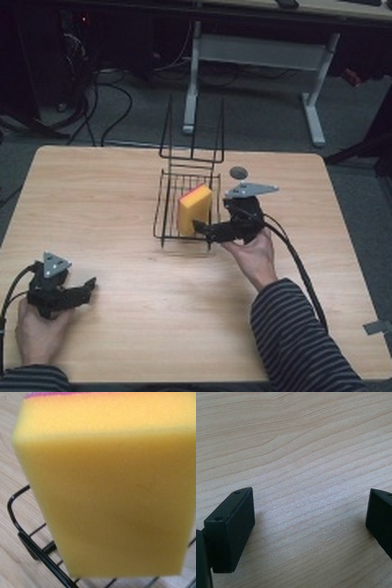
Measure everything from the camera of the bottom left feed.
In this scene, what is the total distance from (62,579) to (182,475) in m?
0.102

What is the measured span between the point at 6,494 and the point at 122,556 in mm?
181

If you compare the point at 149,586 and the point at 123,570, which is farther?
the point at 149,586

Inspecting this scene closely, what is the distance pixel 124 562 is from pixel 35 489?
0.070 meters

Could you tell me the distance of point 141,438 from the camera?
90 mm

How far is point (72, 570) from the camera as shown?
0.528ft

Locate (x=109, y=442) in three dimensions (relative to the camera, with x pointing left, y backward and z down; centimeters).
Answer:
(-0.4, -9.2, -1.6)

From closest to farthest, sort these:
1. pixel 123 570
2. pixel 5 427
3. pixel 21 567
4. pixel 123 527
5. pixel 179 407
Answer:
1. pixel 179 407
2. pixel 123 527
3. pixel 123 570
4. pixel 21 567
5. pixel 5 427

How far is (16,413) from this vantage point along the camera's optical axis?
0.398 m

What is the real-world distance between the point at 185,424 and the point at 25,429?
54 millimetres

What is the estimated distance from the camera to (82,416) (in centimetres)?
9.6

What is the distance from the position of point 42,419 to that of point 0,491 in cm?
21.1

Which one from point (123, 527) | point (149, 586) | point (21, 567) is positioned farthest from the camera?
point (21, 567)

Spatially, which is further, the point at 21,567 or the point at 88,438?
the point at 21,567

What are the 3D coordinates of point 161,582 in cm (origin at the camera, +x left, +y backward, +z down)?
(-4.8, -19.7, 6.9)

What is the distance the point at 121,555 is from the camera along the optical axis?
5.68 inches

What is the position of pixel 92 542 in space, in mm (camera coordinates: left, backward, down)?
(3, -137, 27)

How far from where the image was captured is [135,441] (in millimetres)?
91

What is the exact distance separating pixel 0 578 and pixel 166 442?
18.7 cm

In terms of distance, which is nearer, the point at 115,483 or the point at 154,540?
the point at 115,483

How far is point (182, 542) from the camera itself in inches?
5.21

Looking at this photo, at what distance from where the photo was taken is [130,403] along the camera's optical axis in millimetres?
97

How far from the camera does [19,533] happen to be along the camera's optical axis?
18.9 centimetres
